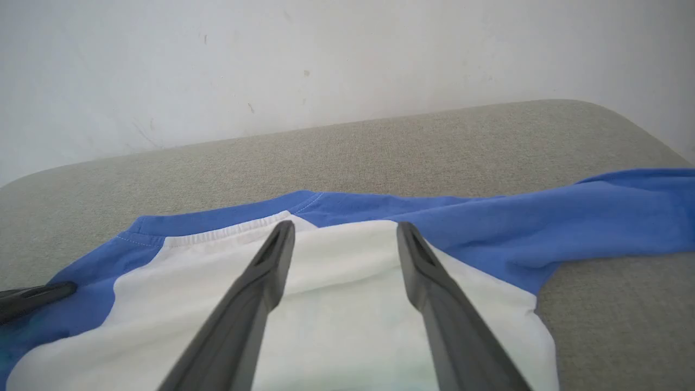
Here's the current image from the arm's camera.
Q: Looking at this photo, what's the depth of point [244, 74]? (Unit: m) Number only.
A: 0.464
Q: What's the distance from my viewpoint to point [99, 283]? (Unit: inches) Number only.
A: 7.9
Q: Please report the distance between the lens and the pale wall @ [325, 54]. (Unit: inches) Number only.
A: 17.0
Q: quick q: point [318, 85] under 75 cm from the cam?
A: Yes.
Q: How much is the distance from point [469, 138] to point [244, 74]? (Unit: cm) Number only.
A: 38.2
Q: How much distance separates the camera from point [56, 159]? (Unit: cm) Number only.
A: 63.3
